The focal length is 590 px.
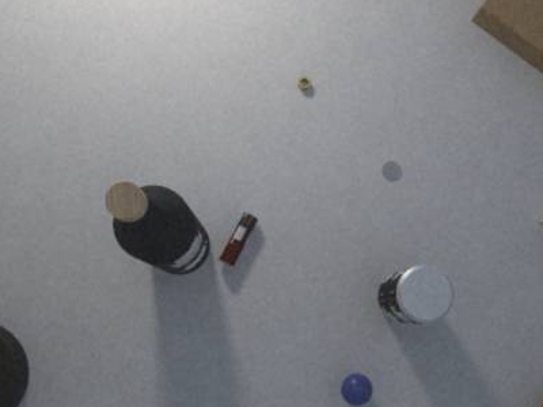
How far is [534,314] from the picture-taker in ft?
2.50

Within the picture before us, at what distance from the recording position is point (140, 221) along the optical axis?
1.663 ft

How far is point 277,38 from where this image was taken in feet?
2.73

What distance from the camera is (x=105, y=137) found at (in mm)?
803

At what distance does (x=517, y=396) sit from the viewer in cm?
74.0

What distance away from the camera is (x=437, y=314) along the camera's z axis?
64.0 cm

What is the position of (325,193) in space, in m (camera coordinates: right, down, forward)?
(0.072, -0.013, 0.791)

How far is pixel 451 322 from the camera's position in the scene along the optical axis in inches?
29.86

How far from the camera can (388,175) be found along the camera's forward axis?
2.603 ft

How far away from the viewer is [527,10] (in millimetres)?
798

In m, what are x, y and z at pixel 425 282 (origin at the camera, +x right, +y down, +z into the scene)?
(0.172, 0.089, 0.647)

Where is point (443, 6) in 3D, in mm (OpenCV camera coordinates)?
(245, -281, 843)
